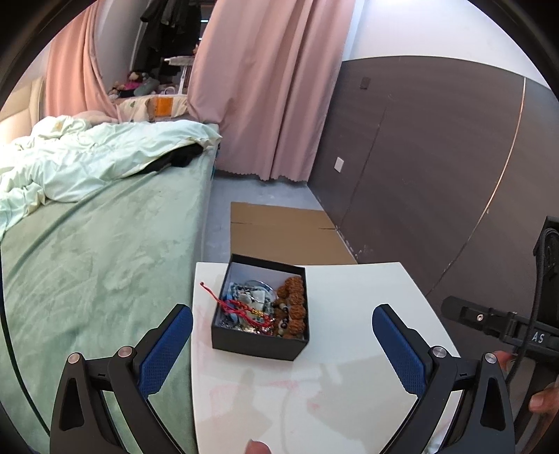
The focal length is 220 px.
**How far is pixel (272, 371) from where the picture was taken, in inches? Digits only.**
8.7

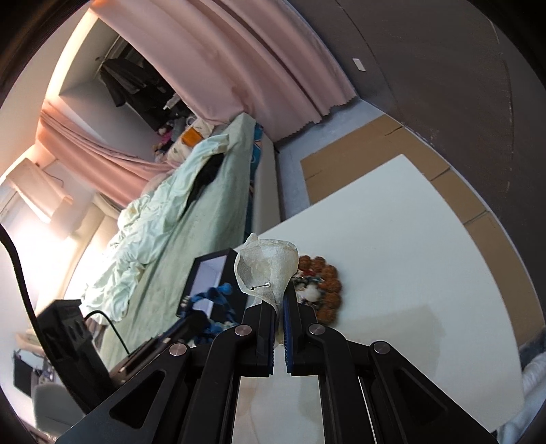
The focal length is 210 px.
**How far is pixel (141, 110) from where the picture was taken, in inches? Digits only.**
59.0

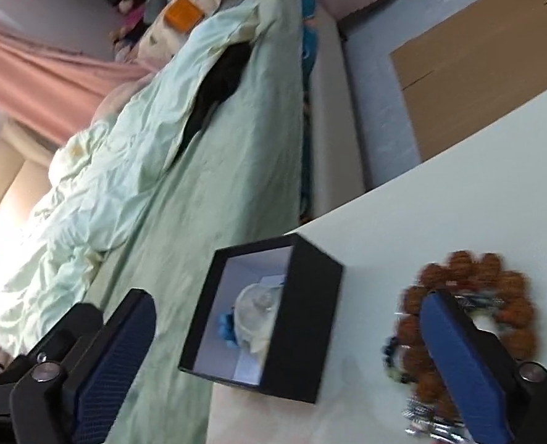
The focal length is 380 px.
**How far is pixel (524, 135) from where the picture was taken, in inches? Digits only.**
8.6

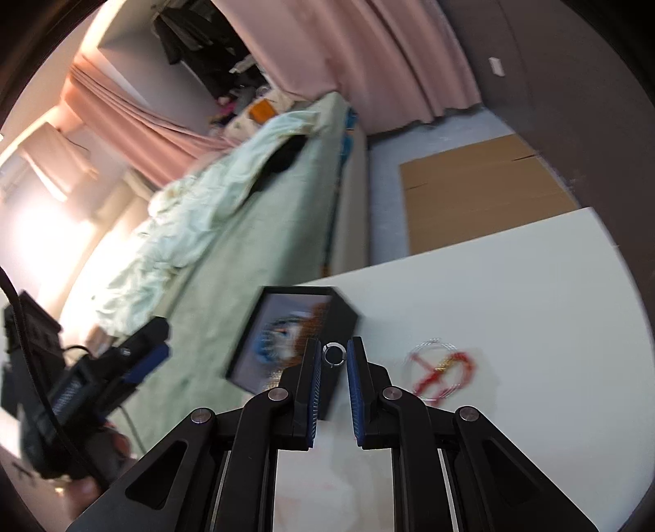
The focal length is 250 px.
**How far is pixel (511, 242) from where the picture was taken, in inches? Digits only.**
7.9

